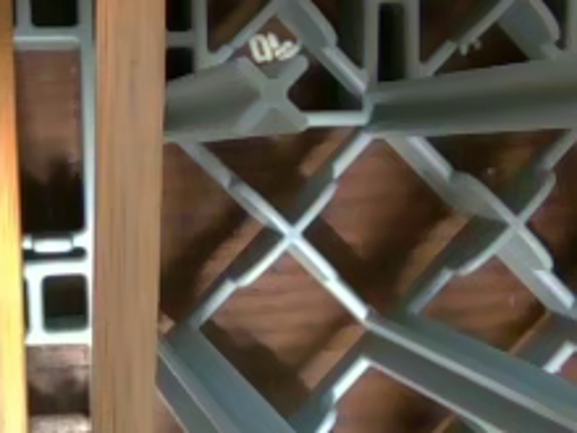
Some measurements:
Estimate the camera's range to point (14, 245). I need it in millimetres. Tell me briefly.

In camera coordinates, point (14, 245) has a depth of 175 millimetres.

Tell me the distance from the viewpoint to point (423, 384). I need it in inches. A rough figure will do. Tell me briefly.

The distance between the lens and point (423, 384) is 7 inches.

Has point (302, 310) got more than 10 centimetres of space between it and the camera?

Yes.

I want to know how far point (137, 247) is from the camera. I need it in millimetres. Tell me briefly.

Point (137, 247) sits 78 millimetres from the camera.

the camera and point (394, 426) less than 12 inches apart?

Yes.

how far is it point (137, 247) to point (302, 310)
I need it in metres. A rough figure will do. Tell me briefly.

The Euclidean distance from point (137, 247) to point (302, 310) measures 0.15 metres.

